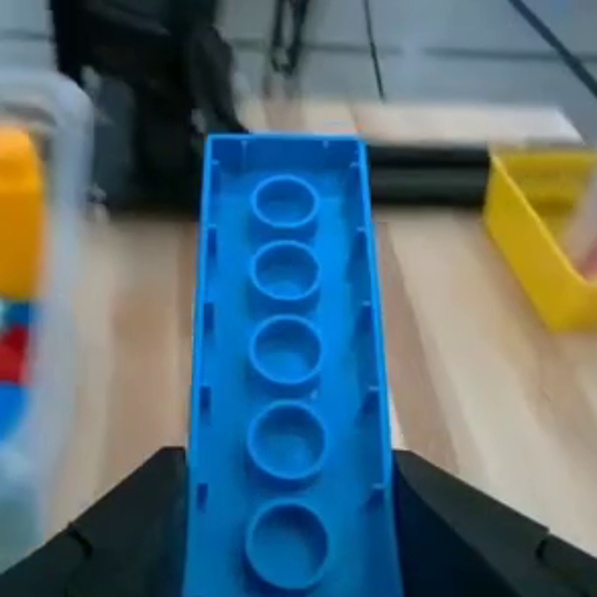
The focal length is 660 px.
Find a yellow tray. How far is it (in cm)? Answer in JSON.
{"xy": [538, 180], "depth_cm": 52.3}
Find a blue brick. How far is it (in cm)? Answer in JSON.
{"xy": [290, 573], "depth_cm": 9.3}
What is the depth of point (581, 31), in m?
3.120
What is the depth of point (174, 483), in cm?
9.0
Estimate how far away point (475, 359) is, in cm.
43.9
